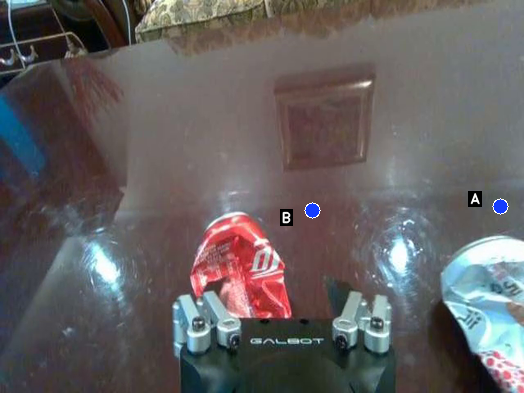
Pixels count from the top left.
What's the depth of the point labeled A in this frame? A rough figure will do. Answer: 237mm
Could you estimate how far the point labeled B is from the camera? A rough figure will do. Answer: 270mm
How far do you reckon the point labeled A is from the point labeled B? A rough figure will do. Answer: 167mm
